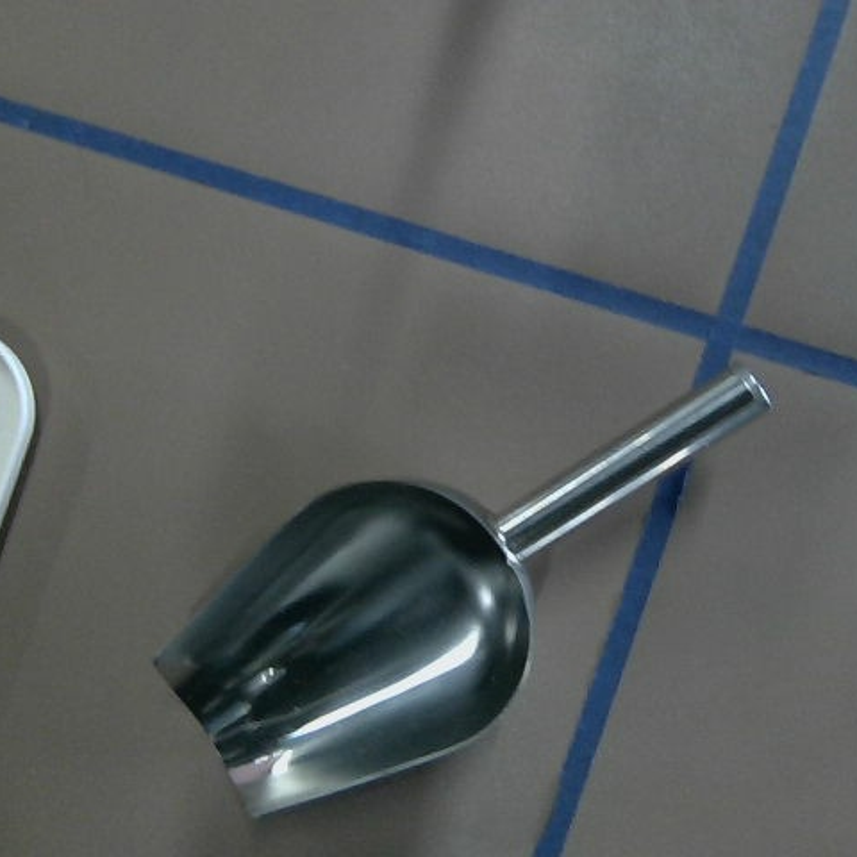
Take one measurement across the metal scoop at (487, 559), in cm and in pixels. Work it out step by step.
Physical size ≈ 23.0 cm
Opposite edges: (211, 735), (760, 386)
Apparent size = √((760 − 211)² + (735 − 386)²) = 651 px
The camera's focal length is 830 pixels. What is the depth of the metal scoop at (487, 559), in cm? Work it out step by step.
Distance = focal length × physical size ÷ apparent size = 830 × 23.0 ÷ 651 = 29.3 cm
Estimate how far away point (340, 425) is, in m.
0.318
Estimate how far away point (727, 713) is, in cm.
30.7
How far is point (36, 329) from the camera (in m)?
0.327
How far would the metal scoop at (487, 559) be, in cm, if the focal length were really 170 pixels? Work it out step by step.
Distance = focal length × physical size ÷ apparent size = 170 × 23.0 ÷ 651 = 6.0 cm
